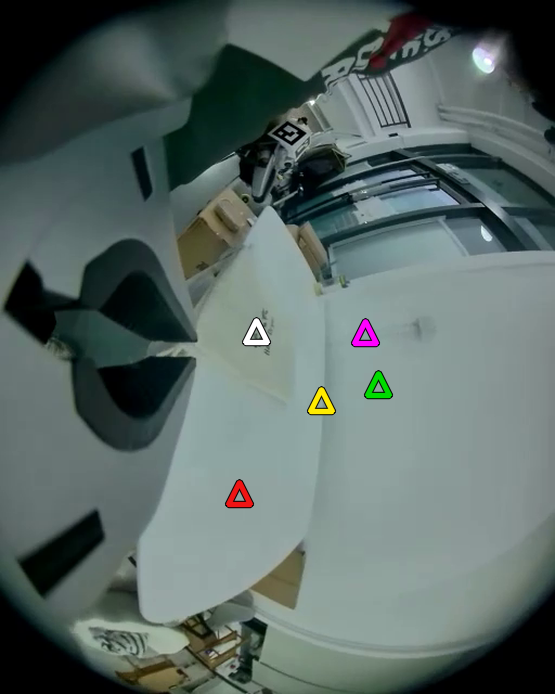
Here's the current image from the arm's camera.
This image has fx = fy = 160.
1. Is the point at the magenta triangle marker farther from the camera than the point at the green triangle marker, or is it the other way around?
the point at the magenta triangle marker
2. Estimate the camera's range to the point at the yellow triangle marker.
about 67.1 cm
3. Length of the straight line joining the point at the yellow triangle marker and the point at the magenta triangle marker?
about 41.0 cm
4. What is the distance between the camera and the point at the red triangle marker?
about 24.2 cm
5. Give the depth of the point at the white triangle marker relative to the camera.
about 34.5 cm
